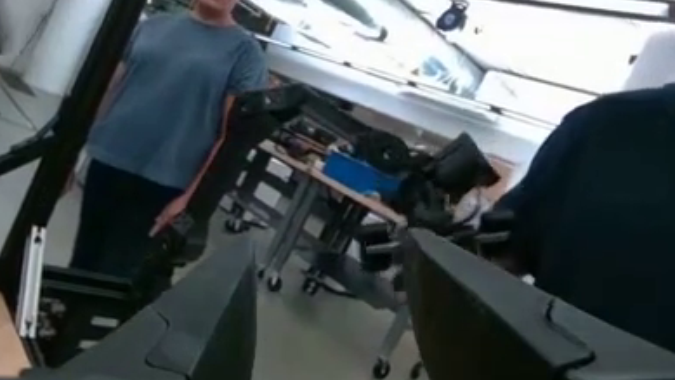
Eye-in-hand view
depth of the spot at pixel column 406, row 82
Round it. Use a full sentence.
The distance between the lens and the spot at pixel column 406, row 82 is 18 feet.
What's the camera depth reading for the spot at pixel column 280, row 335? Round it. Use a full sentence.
The picture puts the spot at pixel column 280, row 335 at a depth of 11 feet.
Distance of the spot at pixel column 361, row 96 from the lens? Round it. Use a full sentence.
The distance from the camera to the spot at pixel column 361, row 96 is 18 feet.
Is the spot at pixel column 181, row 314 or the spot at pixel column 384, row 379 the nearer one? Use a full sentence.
Of the two, the spot at pixel column 181, row 314 and the spot at pixel column 384, row 379, the one nearest the camera is the spot at pixel column 181, row 314.
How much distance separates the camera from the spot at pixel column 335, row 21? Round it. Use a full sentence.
The estimated depth of the spot at pixel column 335, row 21 from the camera is 18 feet.
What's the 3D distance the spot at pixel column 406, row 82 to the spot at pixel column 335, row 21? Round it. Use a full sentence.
In the real scene, the spot at pixel column 406, row 82 and the spot at pixel column 335, row 21 are separated by 3 feet, point to point.
